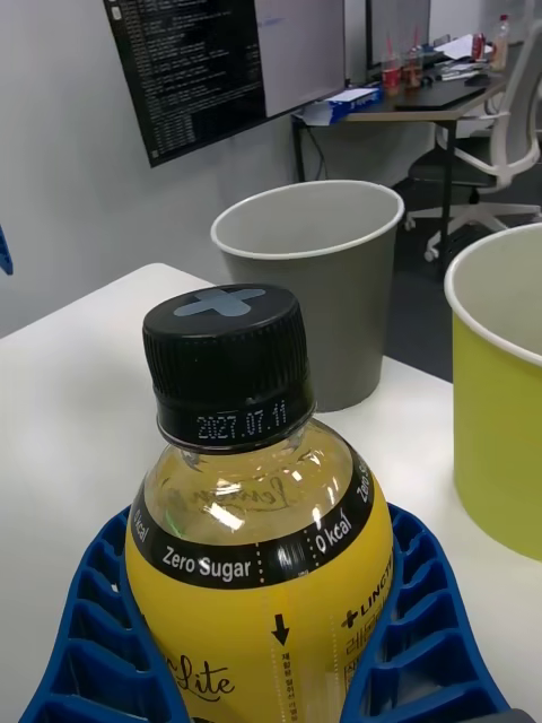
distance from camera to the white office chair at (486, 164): 1982 millimetres
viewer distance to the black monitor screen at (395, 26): 2235 millimetres
